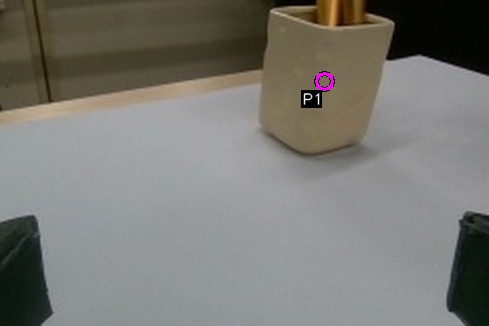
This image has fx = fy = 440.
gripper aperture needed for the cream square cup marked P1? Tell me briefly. Approximately 96 mm.
